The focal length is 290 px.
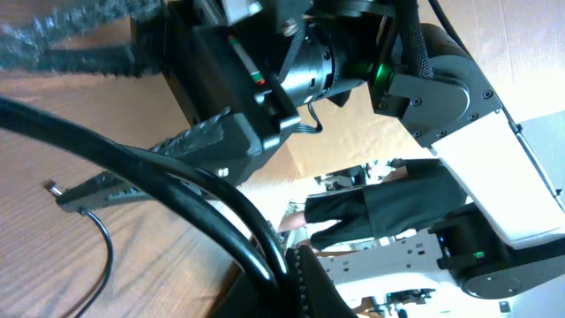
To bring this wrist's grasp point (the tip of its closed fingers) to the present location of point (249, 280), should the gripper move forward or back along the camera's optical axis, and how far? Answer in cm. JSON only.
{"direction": "back", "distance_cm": 2.8}

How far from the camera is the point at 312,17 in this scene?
0.18 metres

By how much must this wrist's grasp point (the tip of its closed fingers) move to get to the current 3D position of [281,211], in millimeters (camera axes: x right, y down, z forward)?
(-9, 111, 709)

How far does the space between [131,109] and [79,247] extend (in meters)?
0.21

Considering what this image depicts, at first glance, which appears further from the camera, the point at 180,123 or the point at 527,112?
the point at 527,112

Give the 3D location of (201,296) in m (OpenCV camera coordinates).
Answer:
(-0.131, 0.216, 0.452)

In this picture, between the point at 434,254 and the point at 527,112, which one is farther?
the point at 527,112

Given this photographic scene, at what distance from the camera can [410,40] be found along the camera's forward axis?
0.560ft

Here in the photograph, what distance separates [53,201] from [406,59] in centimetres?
35.9

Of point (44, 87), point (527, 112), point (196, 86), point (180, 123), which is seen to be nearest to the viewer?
point (196, 86)

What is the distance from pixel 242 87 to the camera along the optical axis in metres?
0.13

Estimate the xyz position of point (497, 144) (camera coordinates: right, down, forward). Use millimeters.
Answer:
(167, -12, 223)

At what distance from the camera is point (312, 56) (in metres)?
0.17

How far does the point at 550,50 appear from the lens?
0.72m

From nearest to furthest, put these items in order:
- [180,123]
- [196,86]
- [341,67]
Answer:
[196,86] < [341,67] < [180,123]

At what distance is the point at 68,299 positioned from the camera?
0.29 metres

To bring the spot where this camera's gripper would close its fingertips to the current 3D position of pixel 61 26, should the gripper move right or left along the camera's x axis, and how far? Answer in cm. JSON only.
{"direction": "left", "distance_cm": 10.3}

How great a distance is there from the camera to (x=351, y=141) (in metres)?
0.93

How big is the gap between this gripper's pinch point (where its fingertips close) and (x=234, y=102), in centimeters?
7.1

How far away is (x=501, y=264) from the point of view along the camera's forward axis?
293 mm

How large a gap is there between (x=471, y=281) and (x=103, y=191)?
0.36m

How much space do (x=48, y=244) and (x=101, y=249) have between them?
56 millimetres

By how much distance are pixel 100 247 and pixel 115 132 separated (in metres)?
0.15

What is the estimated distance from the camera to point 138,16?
150 mm

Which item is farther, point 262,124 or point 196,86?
point 196,86

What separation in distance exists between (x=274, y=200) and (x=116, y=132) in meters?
0.47

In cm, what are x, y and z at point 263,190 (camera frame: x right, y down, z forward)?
(-5.5, 7.9, 74.2)
